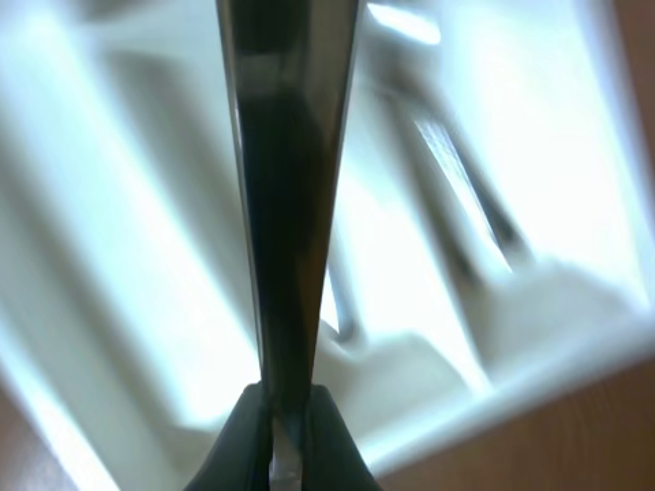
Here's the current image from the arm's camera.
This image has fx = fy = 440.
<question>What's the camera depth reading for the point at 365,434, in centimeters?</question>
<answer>26.1</answer>
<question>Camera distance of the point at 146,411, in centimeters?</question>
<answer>26.3</answer>
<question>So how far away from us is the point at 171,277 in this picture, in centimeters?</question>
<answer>25.2</answer>
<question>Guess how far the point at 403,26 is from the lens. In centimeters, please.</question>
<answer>23.3</answer>
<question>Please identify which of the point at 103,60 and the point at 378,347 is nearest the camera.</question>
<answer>point at 103,60</answer>
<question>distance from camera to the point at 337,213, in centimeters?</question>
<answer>25.9</answer>
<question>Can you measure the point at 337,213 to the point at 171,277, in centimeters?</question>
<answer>10.4</answer>
